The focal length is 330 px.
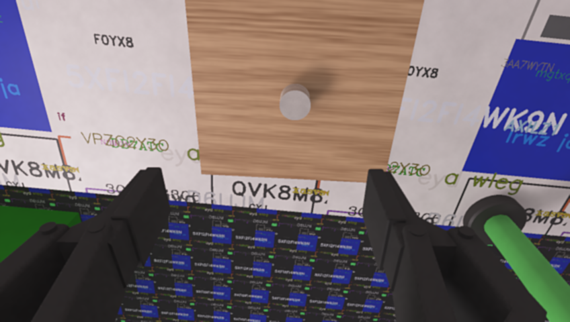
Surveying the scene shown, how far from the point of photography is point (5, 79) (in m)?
0.45

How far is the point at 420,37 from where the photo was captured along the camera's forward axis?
41.3 cm

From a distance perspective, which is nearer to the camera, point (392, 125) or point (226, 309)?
point (392, 125)

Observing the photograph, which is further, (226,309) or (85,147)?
(226,309)

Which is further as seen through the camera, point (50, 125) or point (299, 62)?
point (50, 125)

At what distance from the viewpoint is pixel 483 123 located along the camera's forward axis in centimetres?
46.6

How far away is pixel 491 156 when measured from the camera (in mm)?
490

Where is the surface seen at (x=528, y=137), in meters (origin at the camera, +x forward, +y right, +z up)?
(0.474, 0.350, 0.033)

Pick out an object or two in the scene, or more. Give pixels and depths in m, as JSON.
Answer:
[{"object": "cylinder", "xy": [294, 102], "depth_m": 0.426}]

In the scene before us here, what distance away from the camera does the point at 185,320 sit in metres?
1.70

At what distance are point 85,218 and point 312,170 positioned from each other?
1.27 meters

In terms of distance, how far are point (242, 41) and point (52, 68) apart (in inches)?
10.32

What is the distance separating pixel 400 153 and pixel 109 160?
0.45 m

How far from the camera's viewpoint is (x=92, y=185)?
536mm

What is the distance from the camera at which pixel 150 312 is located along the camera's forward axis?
1680 millimetres

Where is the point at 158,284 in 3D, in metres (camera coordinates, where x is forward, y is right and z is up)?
(1.579, -0.602, -0.593)

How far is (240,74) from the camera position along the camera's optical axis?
442 mm

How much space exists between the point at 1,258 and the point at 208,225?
70.6cm
